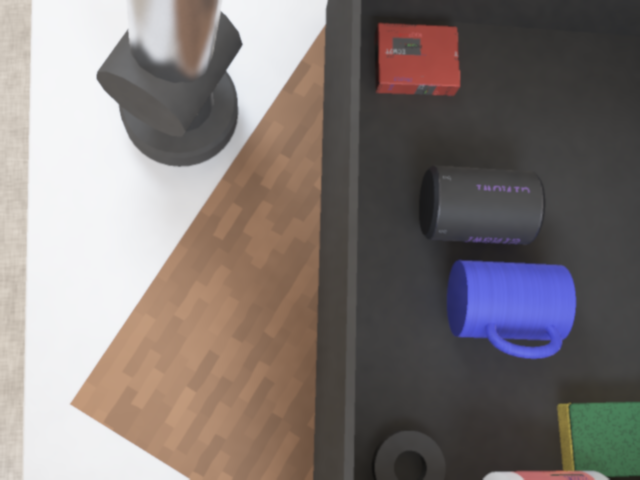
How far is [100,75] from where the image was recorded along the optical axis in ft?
2.12

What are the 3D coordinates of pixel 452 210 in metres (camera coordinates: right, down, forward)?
(0.127, -0.028, 0.721)

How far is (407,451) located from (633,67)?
1.640ft

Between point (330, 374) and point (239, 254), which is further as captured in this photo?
point (239, 254)

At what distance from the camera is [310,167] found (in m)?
0.79

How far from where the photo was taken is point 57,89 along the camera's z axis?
30.84 inches

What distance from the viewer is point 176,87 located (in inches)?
24.84

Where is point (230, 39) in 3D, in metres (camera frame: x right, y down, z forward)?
(-0.079, -0.176, 0.661)

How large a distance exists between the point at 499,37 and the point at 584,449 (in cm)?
44.9

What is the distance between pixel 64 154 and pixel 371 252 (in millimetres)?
329

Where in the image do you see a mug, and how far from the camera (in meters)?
[511,304], 0.703 meters

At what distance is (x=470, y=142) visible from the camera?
32.07 inches

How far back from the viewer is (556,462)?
74.7cm

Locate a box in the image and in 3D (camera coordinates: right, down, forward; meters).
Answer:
(416, 59), at (0.103, -0.192, 0.802)

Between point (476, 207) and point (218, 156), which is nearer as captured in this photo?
point (476, 207)

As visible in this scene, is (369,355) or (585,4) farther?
(585,4)

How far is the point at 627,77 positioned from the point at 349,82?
0.42m

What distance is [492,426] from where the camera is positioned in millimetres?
749

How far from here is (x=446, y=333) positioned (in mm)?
765
